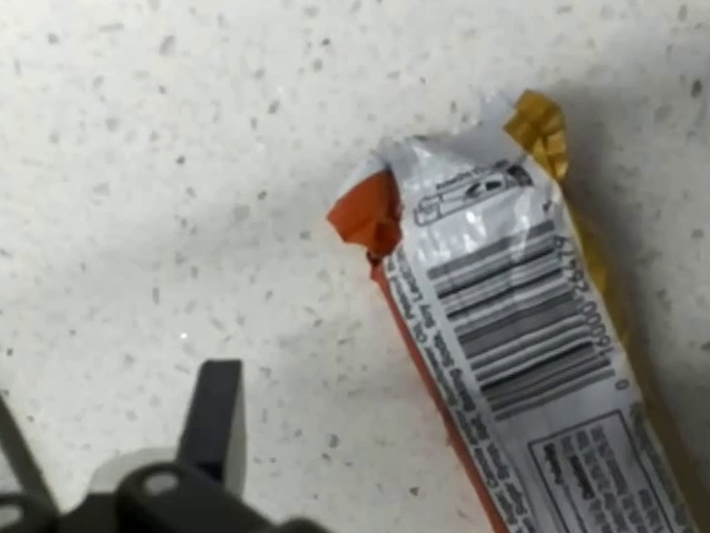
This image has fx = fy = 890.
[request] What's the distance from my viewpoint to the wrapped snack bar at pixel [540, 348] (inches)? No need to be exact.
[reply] around 6 inches
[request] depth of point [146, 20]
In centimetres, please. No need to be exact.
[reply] around 18 centimetres
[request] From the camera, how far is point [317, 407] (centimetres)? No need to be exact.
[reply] around 20 centimetres
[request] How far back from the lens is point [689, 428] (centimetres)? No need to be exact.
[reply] around 19 centimetres
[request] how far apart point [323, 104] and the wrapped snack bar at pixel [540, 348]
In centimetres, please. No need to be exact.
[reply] around 6 centimetres
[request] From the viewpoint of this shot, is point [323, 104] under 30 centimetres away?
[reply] yes
